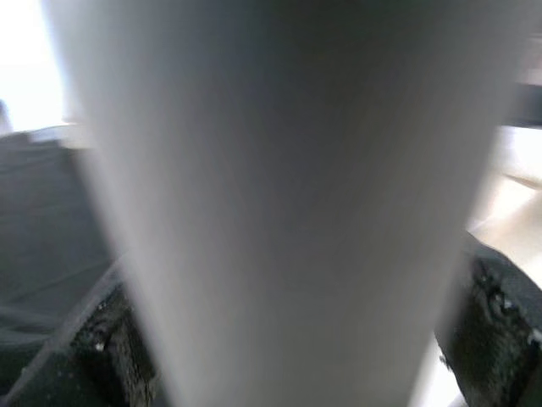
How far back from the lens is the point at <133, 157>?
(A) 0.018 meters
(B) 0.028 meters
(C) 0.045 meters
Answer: C
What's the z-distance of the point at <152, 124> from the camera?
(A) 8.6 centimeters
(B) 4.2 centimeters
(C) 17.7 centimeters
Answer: B
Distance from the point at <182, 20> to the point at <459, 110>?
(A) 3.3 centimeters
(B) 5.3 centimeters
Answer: A
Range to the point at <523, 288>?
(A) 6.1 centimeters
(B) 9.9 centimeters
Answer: A
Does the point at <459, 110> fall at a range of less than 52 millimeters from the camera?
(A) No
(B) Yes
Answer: B
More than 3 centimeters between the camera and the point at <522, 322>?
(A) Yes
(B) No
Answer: A
